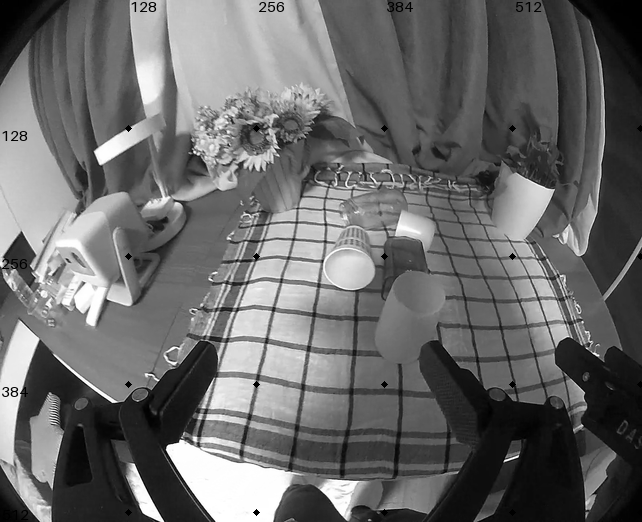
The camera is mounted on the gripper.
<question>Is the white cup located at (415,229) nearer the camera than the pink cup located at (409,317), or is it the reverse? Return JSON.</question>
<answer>{"estimate": "pink cup"}</answer>
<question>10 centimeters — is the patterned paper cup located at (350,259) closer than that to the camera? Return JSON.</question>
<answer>{"estimate": false}</answer>
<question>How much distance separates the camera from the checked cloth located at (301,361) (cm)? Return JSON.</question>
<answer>{"estimate_cm": 30.8}</answer>
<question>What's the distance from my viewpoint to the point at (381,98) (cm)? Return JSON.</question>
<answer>{"estimate_cm": 44.4}</answer>
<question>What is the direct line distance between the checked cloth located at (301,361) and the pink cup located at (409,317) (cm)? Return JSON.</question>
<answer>{"estimate_cm": 15.5}</answer>
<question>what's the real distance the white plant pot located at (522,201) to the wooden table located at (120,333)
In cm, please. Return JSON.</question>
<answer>{"estimate_cm": 84.7}</answer>
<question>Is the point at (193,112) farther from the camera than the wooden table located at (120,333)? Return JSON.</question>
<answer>{"estimate": true}</answer>
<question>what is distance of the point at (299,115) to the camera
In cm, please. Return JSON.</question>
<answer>{"estimate_cm": 35.7}</answer>
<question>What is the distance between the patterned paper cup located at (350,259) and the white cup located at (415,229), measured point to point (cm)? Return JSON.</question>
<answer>{"estimate_cm": 13.7}</answer>
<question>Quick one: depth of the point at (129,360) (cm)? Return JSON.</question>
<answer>{"estimate_cm": 31.2}</answer>
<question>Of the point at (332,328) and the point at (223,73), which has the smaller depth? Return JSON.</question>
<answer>{"estimate": "point at (332,328)"}</answer>
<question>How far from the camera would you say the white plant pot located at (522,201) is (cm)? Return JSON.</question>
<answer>{"estimate_cm": 36.8}</answer>
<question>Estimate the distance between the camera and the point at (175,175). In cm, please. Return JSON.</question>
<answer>{"estimate_cm": 62.7}</answer>
